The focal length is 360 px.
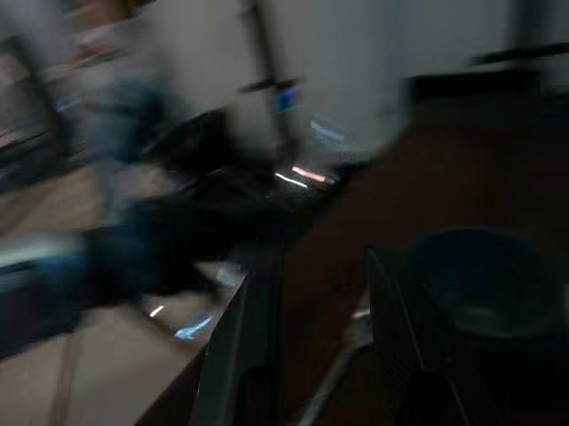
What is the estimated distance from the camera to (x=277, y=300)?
0.264 feet

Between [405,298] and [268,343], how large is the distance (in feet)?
0.104

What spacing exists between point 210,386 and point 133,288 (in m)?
0.213

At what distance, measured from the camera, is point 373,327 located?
9.9 centimetres

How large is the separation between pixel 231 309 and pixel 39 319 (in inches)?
8.92

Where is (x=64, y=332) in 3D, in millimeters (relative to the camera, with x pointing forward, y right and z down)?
(255, -155, 87)

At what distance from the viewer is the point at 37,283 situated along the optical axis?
234 millimetres

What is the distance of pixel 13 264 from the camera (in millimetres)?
234

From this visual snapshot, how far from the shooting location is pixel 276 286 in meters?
0.084

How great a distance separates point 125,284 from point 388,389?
221 millimetres

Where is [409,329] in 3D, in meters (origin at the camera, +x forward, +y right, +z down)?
(0.072, 0.025, 0.024)

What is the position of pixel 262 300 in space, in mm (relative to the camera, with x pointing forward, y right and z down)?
(79, -5, 20)

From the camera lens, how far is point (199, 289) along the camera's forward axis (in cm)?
26.7

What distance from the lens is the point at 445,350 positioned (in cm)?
6.8

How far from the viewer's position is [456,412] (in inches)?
2.45

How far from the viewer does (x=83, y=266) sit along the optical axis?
0.243 m
